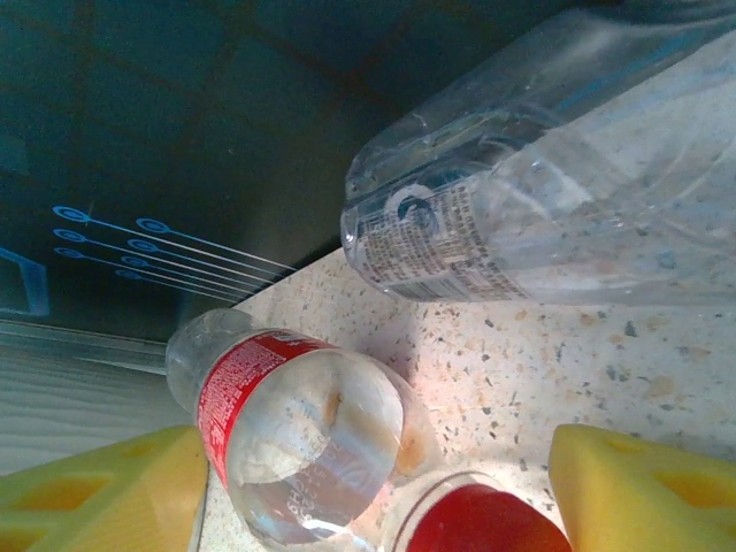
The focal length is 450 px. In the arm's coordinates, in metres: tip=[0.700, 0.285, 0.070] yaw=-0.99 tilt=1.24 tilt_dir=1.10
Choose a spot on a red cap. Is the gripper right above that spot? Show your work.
Red cap: pixel (483, 523)
Spot straight below the gripper: (527, 462)
Error right in the picture ≈ 0.018 m, ignoring height (the point only appears left of the landing spot because of the viewpoint)
Error up in the picture ≈ -0.014 m
Picture right, in the arm's axes = (cos(yaw), sin(yaw)) = (cos(-0.99), sin(-0.99)) = (0.549, -0.836)
Picture up, in the arm's axes = (-sin(yaw), cos(yaw)) = (0.836, 0.549)
Move = error right * picture right + error up * picture up = 0.018 * (0.549, -0.836) + (-0.014) * (0.836, 0.549) = (-0.002, -0.023) m
New position = tip + move = (0.700, 0.285) + (-0.002, -0.023) = (0.698, 0.262) m
Distance to move = sqrt((-0.002)^2 + (-0.023)^2) = 0.023 m
Lined up (within 0.02 m)? 0.023 >= 0.02, so no
